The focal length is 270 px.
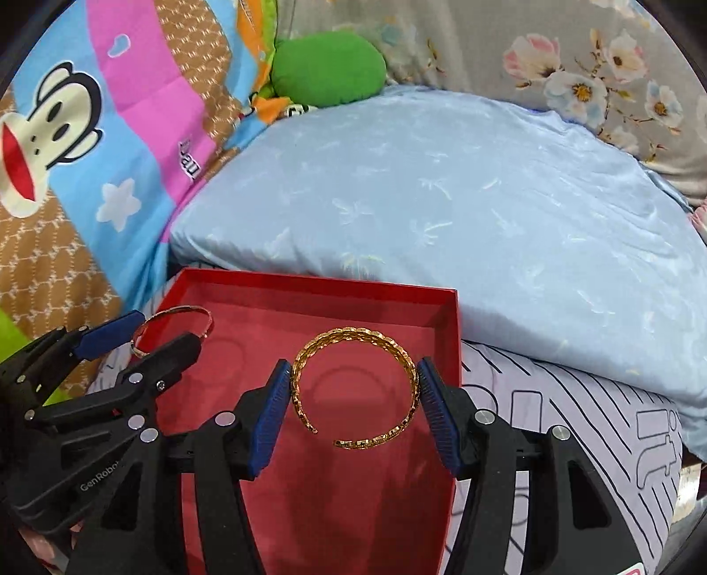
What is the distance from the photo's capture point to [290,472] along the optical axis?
155 mm

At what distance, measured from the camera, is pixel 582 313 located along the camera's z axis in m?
0.17

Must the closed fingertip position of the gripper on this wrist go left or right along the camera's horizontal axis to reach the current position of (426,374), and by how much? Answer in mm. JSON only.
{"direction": "right", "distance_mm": 27}

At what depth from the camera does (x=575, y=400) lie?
157 millimetres

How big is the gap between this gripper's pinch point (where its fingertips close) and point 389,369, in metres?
0.07

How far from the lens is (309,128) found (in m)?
0.48

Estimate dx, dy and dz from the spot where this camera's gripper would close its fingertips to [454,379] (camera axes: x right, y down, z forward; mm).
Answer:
(57, 11, 19)

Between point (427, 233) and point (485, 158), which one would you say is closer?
point (427, 233)

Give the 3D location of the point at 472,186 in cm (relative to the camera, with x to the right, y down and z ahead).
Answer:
(14.3, -13.5, 29.3)

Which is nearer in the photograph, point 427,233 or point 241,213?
point 427,233

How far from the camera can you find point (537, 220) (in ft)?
0.82

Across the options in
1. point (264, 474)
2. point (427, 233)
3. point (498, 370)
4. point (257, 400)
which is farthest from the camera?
point (427, 233)

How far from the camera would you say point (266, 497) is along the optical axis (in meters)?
0.14

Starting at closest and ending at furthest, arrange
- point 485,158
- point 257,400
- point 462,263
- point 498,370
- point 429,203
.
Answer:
point 257,400 → point 498,370 → point 462,263 → point 429,203 → point 485,158

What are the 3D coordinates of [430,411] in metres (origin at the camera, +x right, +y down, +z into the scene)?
(0.028, 0.042, 0.093)

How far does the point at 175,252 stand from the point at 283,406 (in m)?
0.32

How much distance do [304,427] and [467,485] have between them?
0.12 metres

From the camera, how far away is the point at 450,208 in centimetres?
26.5

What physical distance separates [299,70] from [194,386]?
75.7cm

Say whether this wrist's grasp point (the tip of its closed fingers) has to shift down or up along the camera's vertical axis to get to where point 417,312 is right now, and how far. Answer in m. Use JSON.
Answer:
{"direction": "up", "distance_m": 0.025}

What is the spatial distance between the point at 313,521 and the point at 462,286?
20.2 cm

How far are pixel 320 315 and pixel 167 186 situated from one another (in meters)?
0.28

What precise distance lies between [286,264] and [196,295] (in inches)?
3.93

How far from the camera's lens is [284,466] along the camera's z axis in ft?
0.52

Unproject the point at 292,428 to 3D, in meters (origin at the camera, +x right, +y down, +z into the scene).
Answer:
(-0.045, 0.093, 0.175)

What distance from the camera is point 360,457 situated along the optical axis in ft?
0.52
